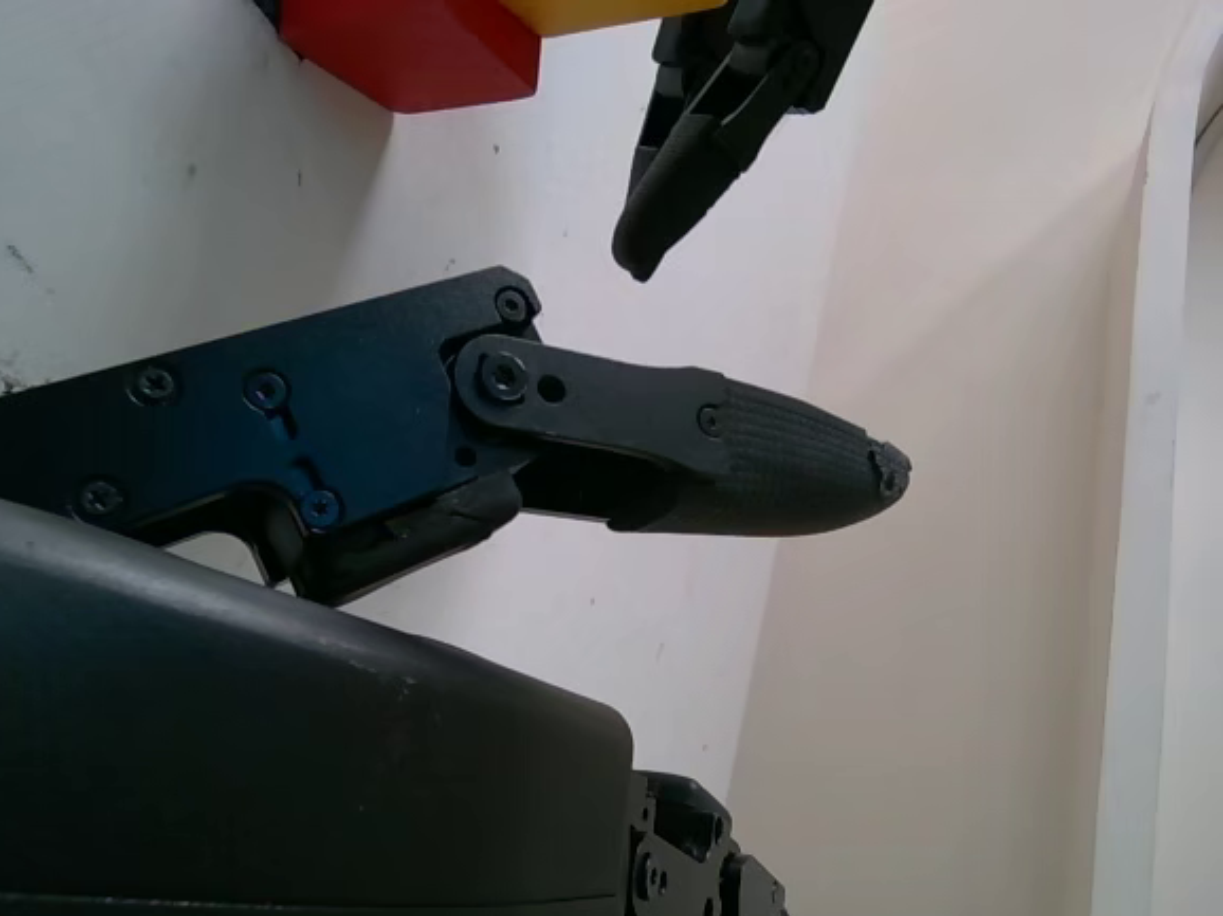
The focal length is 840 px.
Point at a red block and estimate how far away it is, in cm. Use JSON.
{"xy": [415, 53], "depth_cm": 20.8}
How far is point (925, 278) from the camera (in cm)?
62.6
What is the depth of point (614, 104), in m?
0.36
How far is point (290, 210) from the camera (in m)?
0.22
